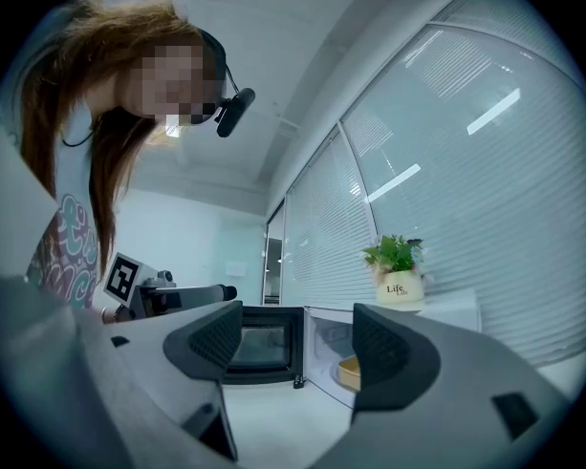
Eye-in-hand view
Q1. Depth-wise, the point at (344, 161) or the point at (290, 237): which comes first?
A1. The point at (344, 161).

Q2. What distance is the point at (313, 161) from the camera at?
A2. 1.36 metres.

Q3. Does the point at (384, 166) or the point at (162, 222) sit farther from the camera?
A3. The point at (162, 222).

